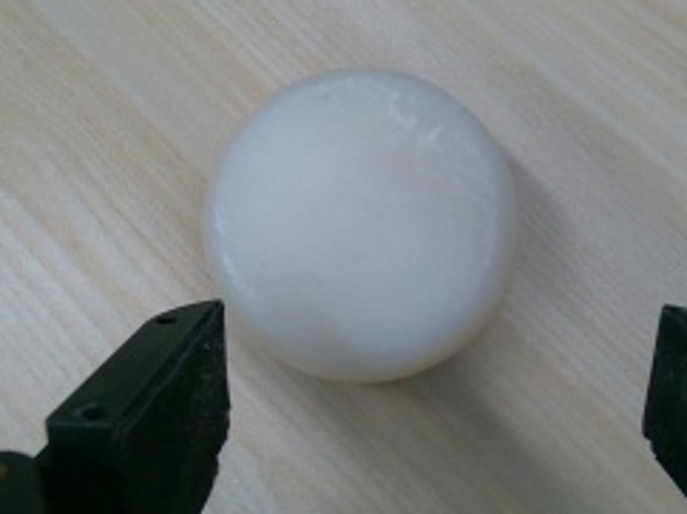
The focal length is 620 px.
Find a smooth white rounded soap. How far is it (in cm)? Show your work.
Position in the image: (361, 200)
Edges: (205, 225), (515, 225)
Size in pixels = 515 - 205 = 310 px
Actual size ≈ 6.2 cm
Depth = focal length × actual size / size in pixels = 620 × 6.2 / 310 = 12.4 cm
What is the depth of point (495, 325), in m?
0.152
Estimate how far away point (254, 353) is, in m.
0.153
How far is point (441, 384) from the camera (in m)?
0.150
